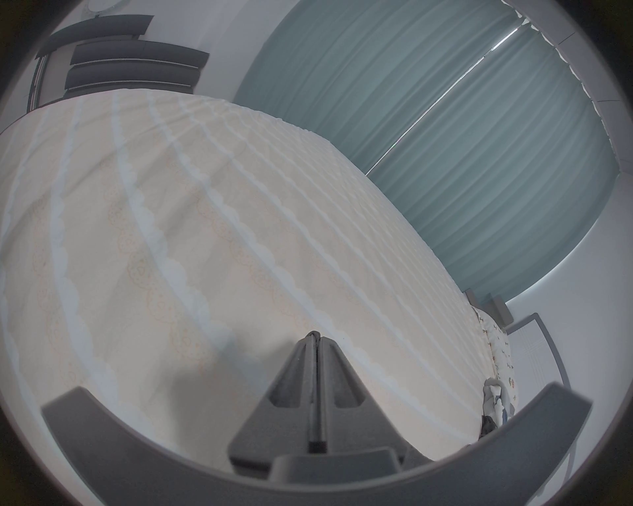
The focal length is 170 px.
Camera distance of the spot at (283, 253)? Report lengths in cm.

The depth is 17.6 centimeters.

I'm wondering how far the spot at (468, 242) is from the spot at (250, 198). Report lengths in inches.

roughly 59.6 inches

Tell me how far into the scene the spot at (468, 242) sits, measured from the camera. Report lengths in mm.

I'd say 1041 millimeters.

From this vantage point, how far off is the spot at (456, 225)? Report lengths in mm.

1044 millimeters, roughly.

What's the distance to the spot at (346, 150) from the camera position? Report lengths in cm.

118.8 centimeters or so.

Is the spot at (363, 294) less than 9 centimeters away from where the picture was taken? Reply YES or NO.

NO.

